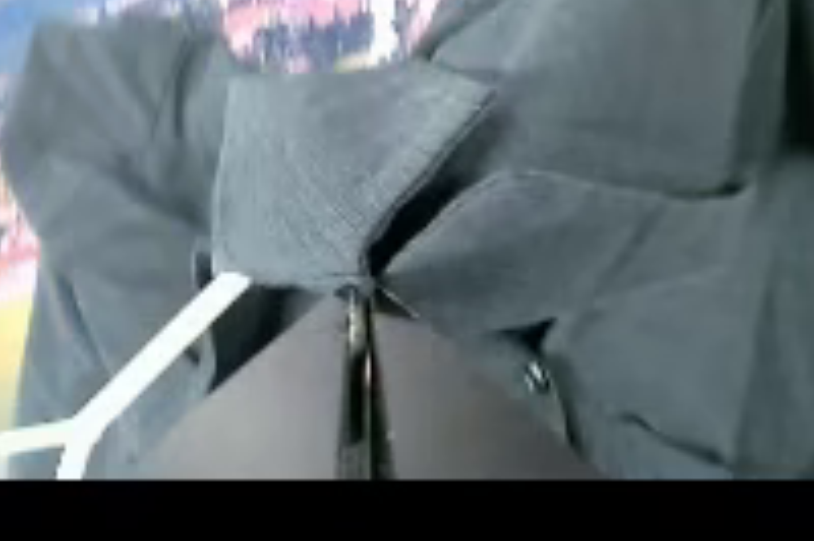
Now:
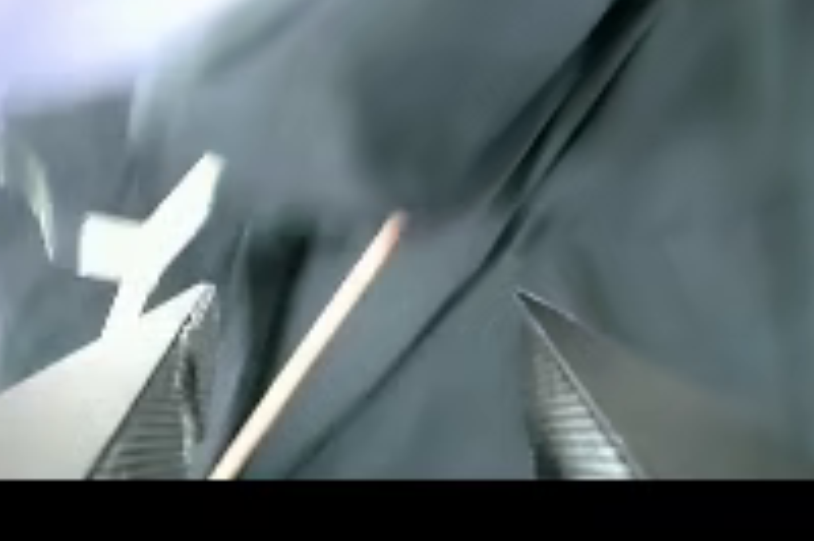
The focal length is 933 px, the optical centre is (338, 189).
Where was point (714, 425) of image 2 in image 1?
on the gripper
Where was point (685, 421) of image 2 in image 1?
on the gripper
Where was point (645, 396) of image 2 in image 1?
on the gripper
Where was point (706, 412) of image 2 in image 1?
on the gripper
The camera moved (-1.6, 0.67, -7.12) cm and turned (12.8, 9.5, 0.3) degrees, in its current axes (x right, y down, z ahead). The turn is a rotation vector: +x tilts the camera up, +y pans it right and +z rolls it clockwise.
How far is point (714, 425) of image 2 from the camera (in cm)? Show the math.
Same point in image 1: it moves with the camera, so can't triangulate
Depth by eye ≈ 13.8 cm
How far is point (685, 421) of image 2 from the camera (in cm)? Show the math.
Same point in image 1: it moves with the camera, so can't triangulate
Depth by eye ≈ 13.8 cm
